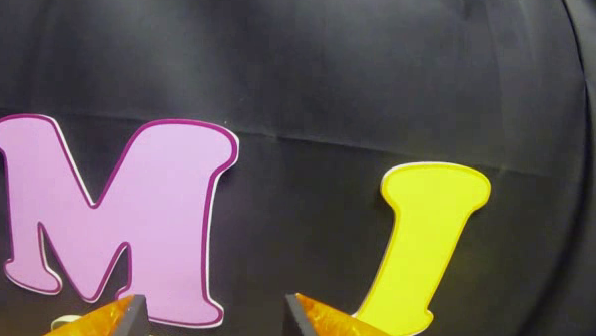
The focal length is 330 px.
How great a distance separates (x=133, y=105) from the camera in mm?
316

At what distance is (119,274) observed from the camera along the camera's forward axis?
0.33 metres

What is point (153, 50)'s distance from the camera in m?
0.31

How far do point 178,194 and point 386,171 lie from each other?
9.06 inches

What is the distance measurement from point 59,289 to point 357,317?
41.5 cm

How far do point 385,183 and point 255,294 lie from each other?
0.21m

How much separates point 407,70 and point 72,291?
54.2 centimetres

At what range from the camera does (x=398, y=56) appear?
34.1 centimetres

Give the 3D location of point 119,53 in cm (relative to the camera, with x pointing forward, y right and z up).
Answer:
(30.9, -20.0, 15.4)

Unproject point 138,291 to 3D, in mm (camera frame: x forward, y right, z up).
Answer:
(339, -190, -180)

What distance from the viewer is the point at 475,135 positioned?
0.36 metres

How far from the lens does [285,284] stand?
36.0 centimetres

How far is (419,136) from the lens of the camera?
0.35m

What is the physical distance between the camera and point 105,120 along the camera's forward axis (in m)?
0.31

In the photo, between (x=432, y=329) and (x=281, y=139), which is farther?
(x=432, y=329)

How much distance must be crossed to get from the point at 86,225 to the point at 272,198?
23.0 centimetres

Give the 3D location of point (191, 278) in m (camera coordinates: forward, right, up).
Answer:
(0.344, -0.119, -0.150)

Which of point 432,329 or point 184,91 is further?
point 432,329

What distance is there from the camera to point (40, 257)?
318 millimetres

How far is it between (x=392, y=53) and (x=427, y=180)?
0.542 ft

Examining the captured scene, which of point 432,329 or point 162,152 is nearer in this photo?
point 162,152
